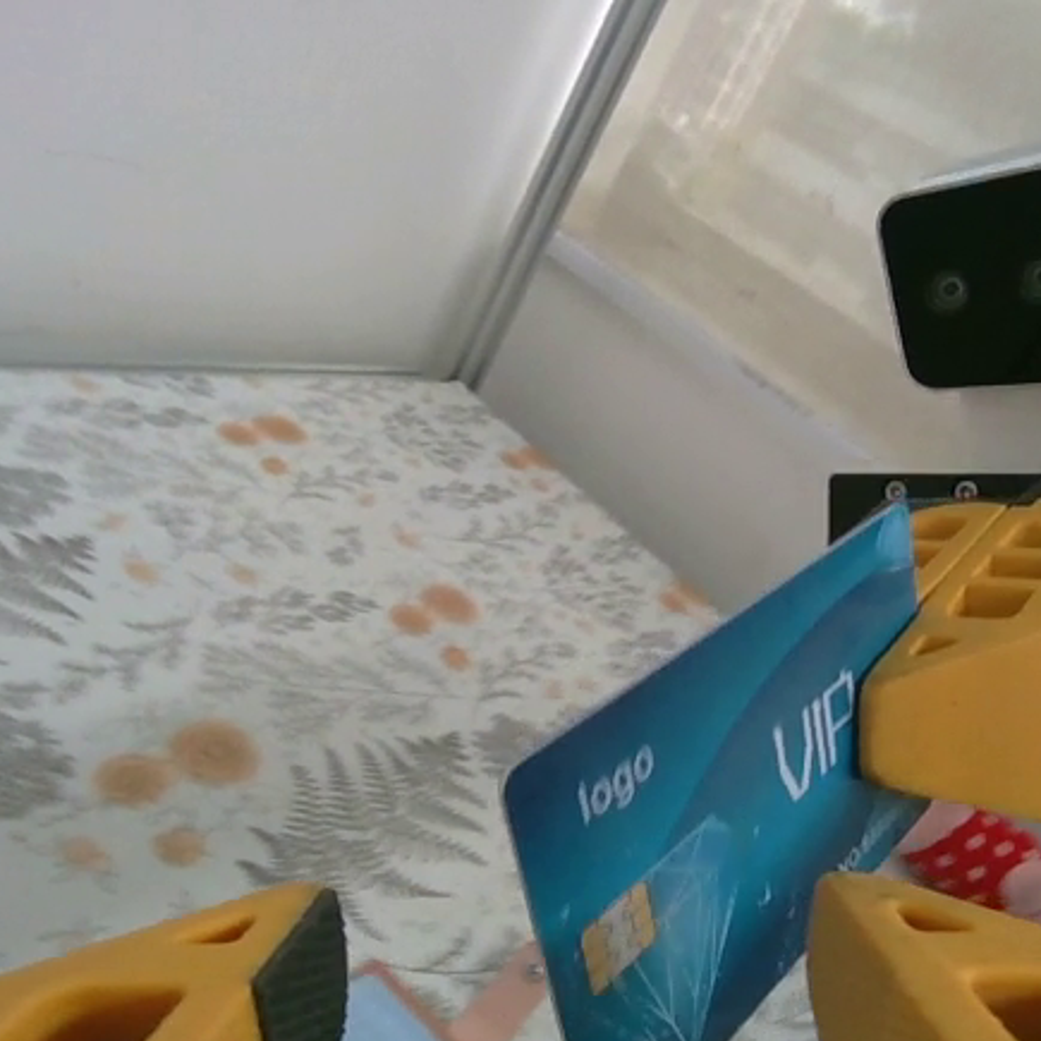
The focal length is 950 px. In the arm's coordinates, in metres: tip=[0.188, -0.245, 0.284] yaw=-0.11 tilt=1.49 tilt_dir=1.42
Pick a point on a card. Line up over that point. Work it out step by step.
Card: pixel (678, 824)
Spot straight below the gripper: (570, 930)
Error right in the picture ≈ 0.012 m
Error up in the picture ≈ 0.016 m
Picture right, in the arm's axes = (cos(yaw), sin(yaw)) = (cos(-0.11), sin(-0.11)) = (0.994, -0.110)
Picture up, in the arm's axes = (-sin(yaw), cos(yaw)) = (0.110, 0.994)
Move = error right * picture right + error up * picture up = 0.012 * (0.994, -0.110) + 0.016 * (0.110, 0.994) = (0.014, 0.015) m
Goal = tip + move = (0.188, -0.245) + (0.014, 0.015) = (0.202, -0.230) m
Length of the move = sqrt(0.014^2 + 0.015^2) = 0.021 m
Lined up already (within 0.02 m)? 0.021 >= 0.02, so no
